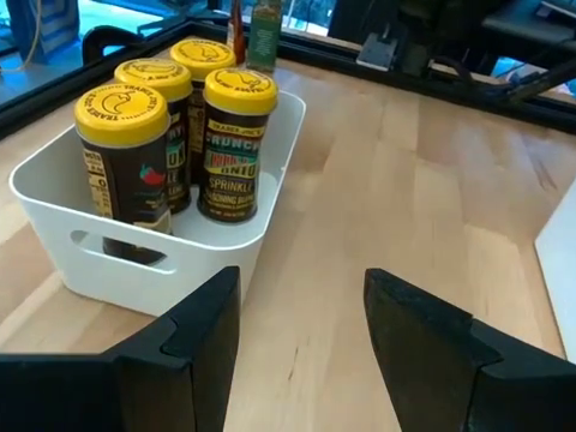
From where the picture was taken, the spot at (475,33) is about 32.5 in away.
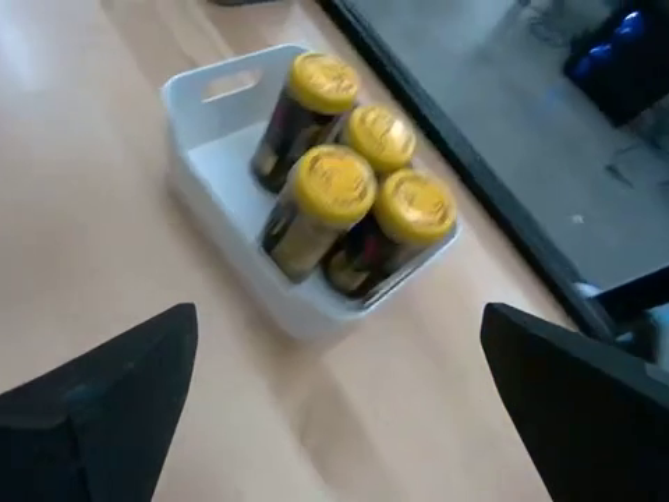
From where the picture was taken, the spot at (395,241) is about 10.9 in away.
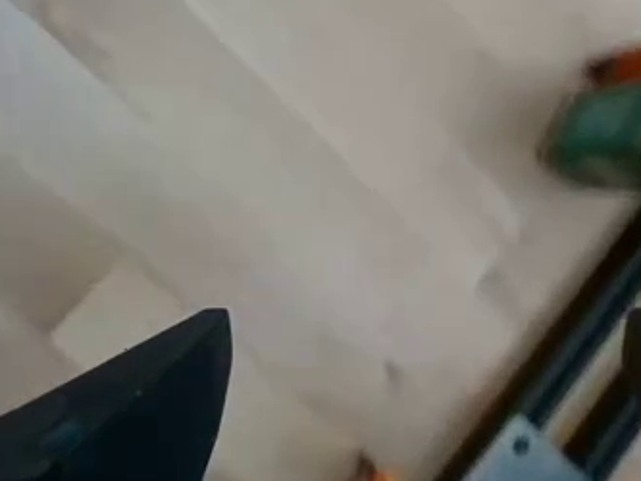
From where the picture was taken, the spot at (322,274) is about 11.5 in away.
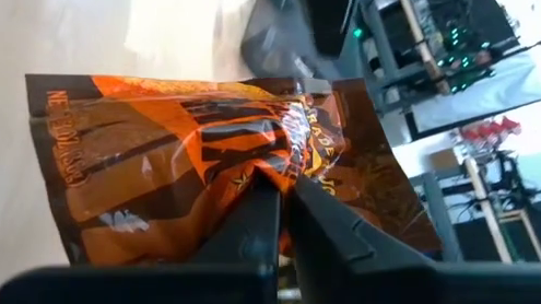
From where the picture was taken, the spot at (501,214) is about 104.6 in away.
